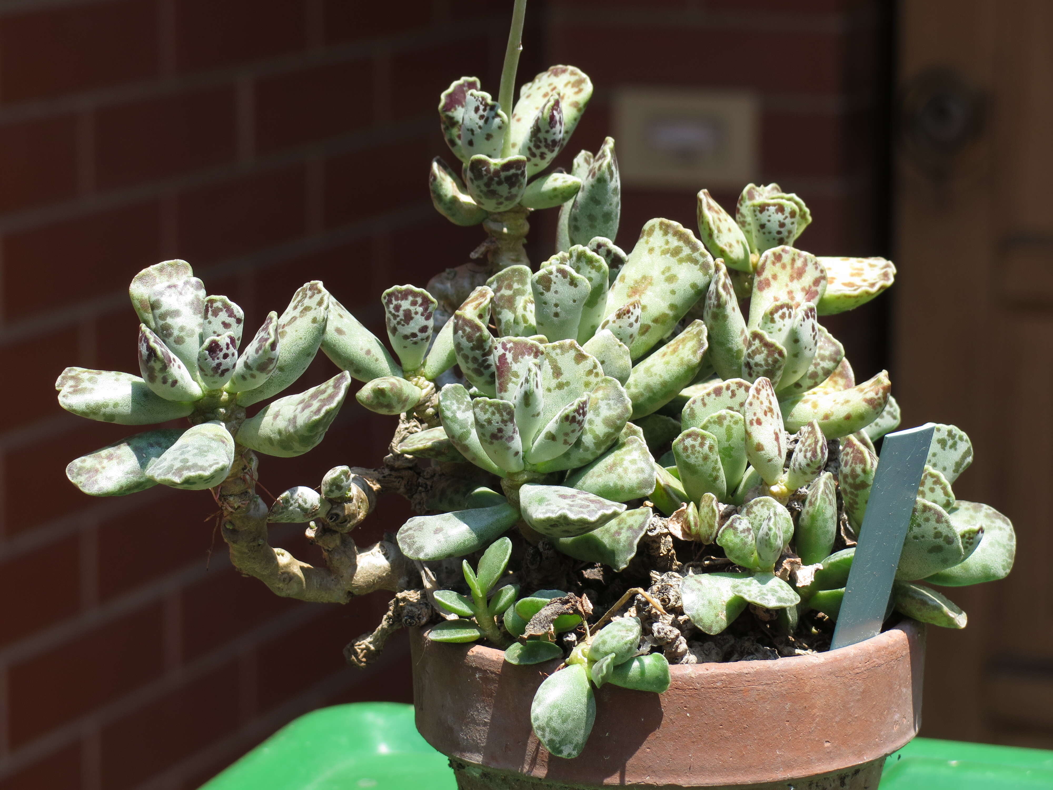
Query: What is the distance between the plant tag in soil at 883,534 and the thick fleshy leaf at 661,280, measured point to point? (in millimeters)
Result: Best guess: 105 mm.
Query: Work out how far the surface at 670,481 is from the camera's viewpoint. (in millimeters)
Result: About 596 mm from the camera.
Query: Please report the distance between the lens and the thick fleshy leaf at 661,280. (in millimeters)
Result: Depth: 599 mm.
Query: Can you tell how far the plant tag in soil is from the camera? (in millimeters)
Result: Looks like 557 mm.
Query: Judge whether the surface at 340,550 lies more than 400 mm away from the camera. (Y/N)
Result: Y
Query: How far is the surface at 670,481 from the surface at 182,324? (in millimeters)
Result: It's about 160 mm.
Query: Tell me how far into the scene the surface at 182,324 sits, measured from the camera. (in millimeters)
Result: It's about 529 mm away.
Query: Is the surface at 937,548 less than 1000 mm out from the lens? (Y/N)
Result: Y
